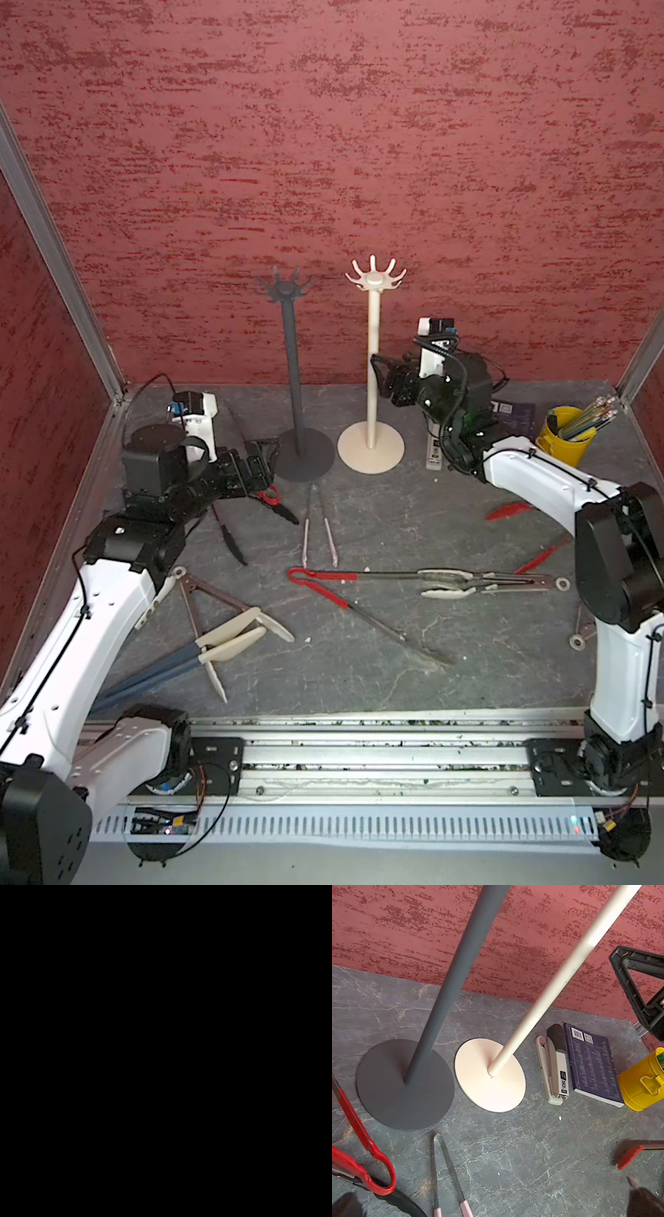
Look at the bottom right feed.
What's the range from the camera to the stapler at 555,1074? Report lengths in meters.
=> About 0.517 m.
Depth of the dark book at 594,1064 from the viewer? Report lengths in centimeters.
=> About 64.1 cm.
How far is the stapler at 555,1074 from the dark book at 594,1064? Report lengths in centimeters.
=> About 17.0 cm.
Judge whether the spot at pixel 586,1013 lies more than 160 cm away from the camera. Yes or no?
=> No.
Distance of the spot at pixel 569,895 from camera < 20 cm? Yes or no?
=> No.
